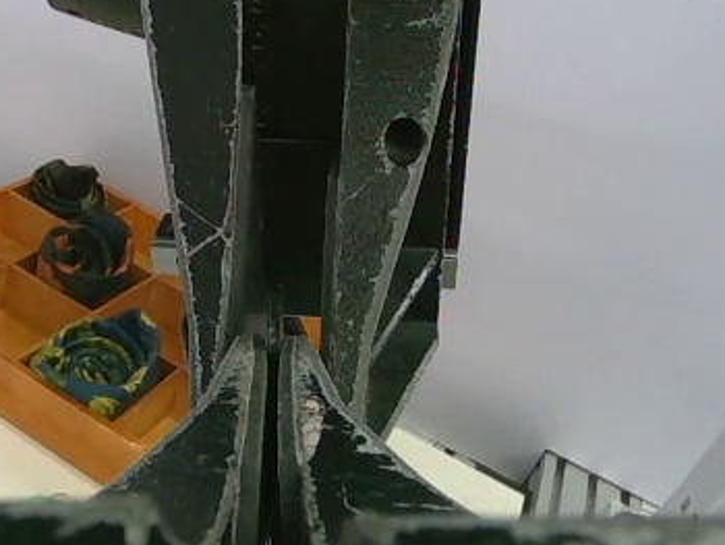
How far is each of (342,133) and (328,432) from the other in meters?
0.070

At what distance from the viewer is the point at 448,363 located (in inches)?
29.44

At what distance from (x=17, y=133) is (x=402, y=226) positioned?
2.445 feet

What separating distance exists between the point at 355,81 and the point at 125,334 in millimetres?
466

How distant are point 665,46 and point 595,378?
0.277 metres

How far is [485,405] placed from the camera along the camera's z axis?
75.3cm

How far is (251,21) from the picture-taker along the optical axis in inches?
6.16

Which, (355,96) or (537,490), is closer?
(355,96)

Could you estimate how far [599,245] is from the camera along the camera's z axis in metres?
0.670

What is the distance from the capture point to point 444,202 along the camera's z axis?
182 millimetres

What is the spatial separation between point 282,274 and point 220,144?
2.8cm

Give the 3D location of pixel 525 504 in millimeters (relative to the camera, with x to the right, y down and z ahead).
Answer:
(135, 195, 699)

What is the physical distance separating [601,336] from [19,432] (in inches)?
18.34

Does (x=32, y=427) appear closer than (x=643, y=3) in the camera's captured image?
Yes

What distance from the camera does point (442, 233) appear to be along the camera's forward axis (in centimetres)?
18.8

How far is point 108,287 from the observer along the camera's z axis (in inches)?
24.19

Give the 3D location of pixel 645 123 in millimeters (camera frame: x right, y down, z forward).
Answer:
(212, -113, 627)

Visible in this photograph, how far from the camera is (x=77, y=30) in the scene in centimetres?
72.8

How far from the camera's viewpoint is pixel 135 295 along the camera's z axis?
25.01 inches

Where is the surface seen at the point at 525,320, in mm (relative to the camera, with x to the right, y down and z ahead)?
(137, 40, 711)

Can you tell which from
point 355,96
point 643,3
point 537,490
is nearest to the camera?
point 355,96

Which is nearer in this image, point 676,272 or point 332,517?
point 332,517

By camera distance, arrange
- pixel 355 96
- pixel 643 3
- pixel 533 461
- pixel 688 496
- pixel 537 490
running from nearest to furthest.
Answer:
pixel 355 96, pixel 688 496, pixel 643 3, pixel 537 490, pixel 533 461
